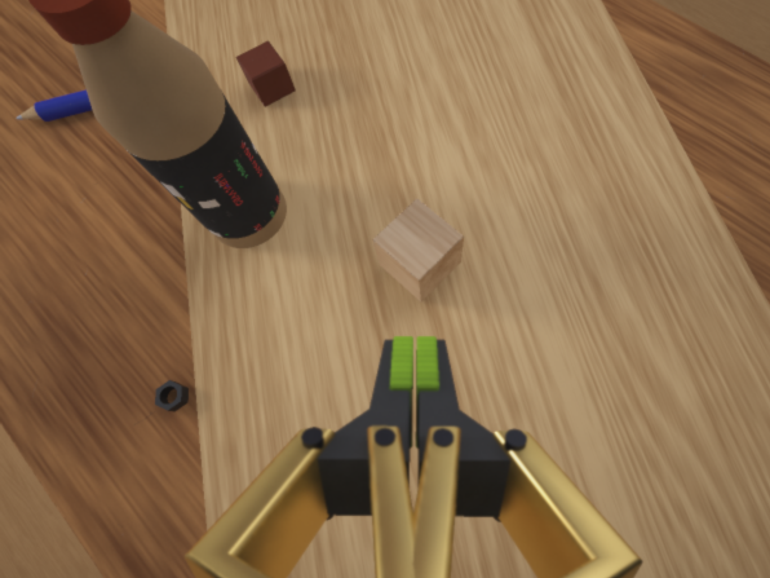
Prompt: For the nut, what's the left/right correction for the gripper?
Response: 0.155m to the left

Prompt: For the bottle, what's the left/right correction for the gripper?
Response: 0.111m to the left

Prompt: For the block at <419, 248>, what's the left/right correction for the gripper?
Response: 0.002m to the right

Prompt: For the cube at <266, 73>, what's the left/right correction for the gripper?
Response: 0.110m to the left

Prompt: For the point at <668, 127>, what's the left/right correction for the gripper?
Response: 0.185m to the right

Prompt: For the point at <146, 104>, what's the left/right correction for the gripper?
Response: 0.117m to the left

